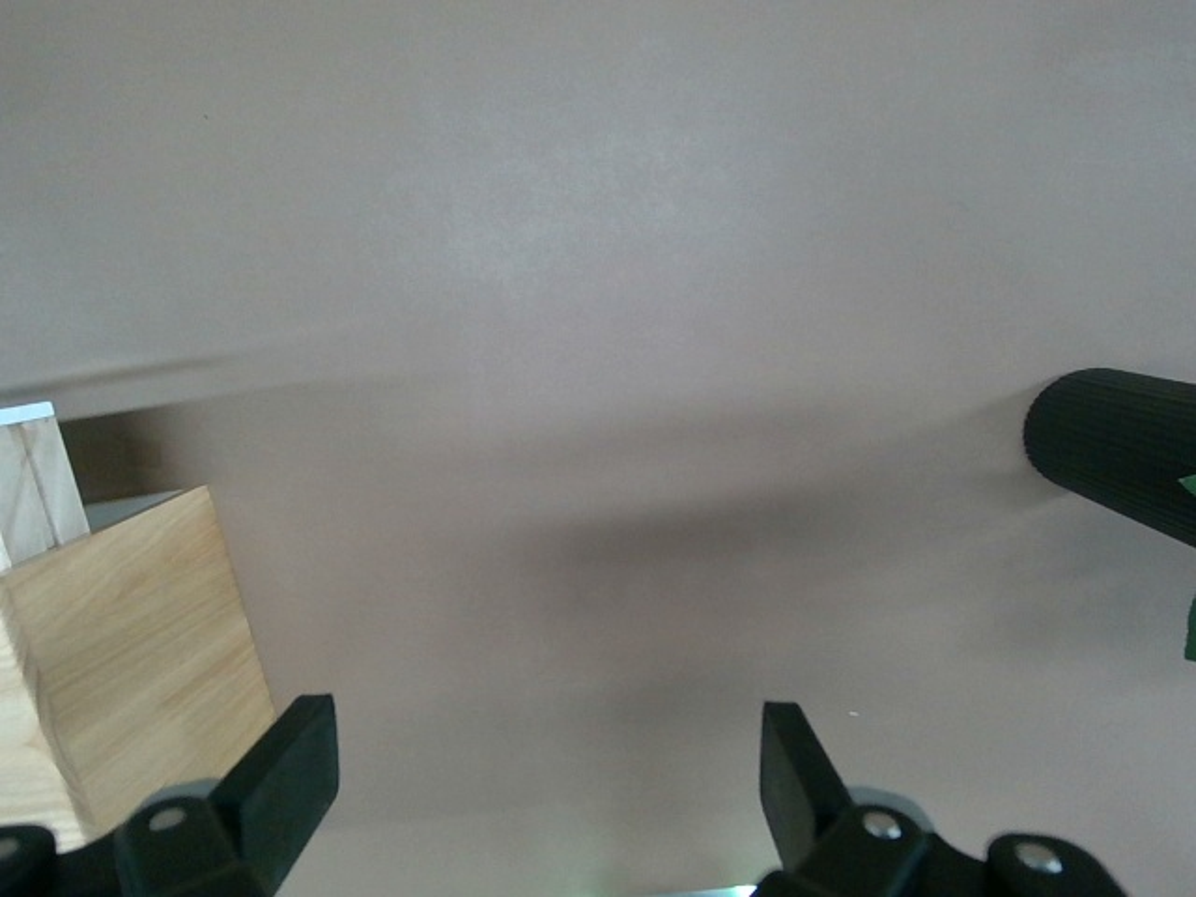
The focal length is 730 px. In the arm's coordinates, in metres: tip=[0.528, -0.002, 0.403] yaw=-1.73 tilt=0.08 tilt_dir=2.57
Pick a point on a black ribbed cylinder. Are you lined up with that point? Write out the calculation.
Black ribbed cylinder: at (1110, 434)
Going straight down, the gripper lands at: (600, 430)
Offset right in the picture ≈ 0.325 m
Offset up in the picture ≈ 0.013 m
Picture right, in the arm's axes = (cos(yaw), sin(yaw)) = (cos(-1.73), sin(-1.73)) = (-0.159, -0.987)
Picture up, in the arm's axes = (-sin(yaw), cos(yaw)) = (0.987, -0.159)
Move = offset right × picture right + offset up × picture up = 0.325 × (-0.159, -0.987) + 0.013 × (0.987, -0.159) = (-0.039, -0.323) m
Target = tip + move = (0.528, -0.002) + (-0.039, -0.323) = (0.489, -0.325) m
Length of the move = √((-0.039)² + (-0.323)²) = 0.325 m
Lined up (within 0.02 m)? 0.325 ≥ 0.02, so no
